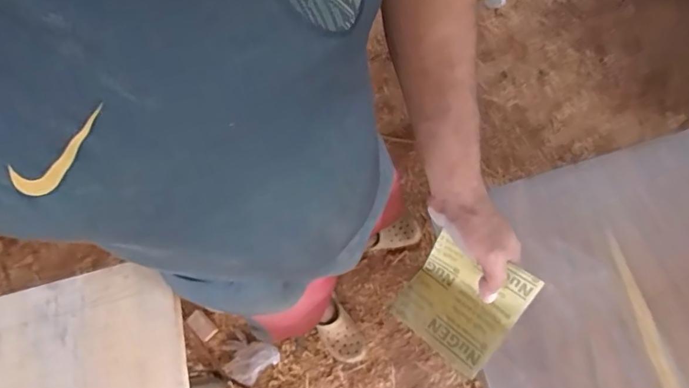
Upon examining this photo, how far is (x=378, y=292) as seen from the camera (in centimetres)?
140.2

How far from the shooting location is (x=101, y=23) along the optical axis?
18.8cm

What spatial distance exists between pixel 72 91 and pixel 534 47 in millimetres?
1707

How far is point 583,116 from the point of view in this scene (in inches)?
57.57

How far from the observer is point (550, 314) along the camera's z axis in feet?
2.01

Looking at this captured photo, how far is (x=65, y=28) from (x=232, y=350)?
1359mm

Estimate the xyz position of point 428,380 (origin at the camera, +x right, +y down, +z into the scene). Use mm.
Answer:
(250, 550, 1296)

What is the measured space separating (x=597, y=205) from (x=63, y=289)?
781 mm

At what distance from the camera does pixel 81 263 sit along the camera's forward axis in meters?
1.66

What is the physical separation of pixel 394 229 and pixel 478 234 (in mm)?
1000

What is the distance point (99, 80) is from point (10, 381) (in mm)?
606

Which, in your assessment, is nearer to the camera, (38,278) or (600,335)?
(600,335)

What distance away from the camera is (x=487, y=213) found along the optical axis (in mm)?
427

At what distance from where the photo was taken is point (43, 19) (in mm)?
176

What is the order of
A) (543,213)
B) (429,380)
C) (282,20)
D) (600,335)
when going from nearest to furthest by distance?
1. (282,20)
2. (600,335)
3. (543,213)
4. (429,380)

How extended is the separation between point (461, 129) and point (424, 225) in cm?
104.4

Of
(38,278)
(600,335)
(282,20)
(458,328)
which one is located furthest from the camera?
(38,278)

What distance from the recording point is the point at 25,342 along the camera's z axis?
621 millimetres

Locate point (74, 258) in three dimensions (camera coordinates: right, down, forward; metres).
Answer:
(-0.983, 0.237, 1.653)

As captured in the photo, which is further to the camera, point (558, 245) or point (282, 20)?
point (558, 245)

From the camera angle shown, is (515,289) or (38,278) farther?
(38,278)

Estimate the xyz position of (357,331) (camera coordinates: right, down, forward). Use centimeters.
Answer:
(4.0, 41.9, 134.4)

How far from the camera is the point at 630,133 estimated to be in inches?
56.26
